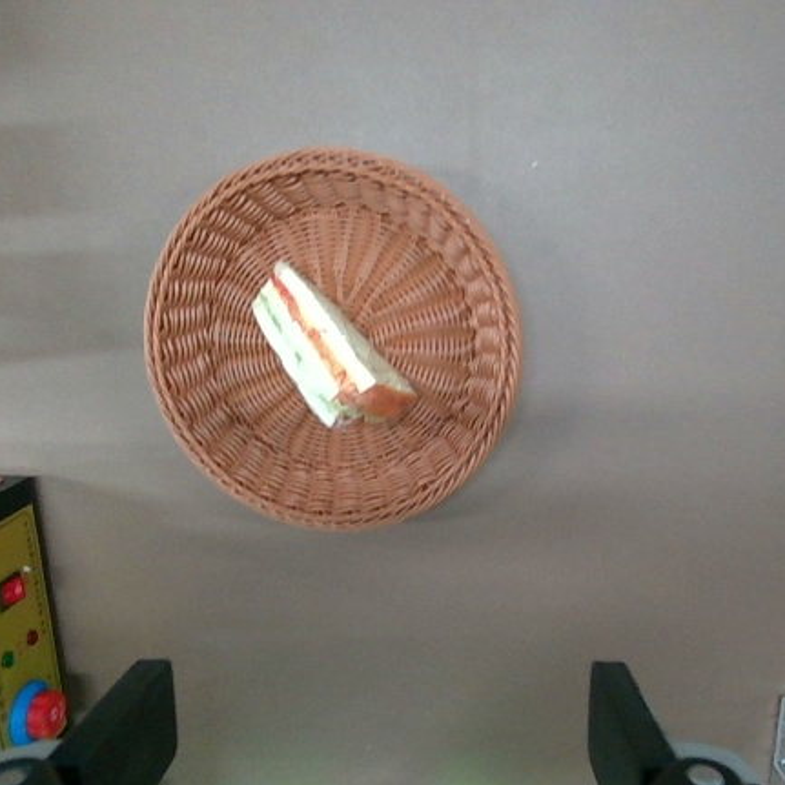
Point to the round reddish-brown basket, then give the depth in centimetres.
(443, 438), 59.2 centimeters
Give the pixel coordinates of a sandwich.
(330, 346)
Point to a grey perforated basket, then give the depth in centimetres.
This image doesn't seem to have a grey perforated basket in it.
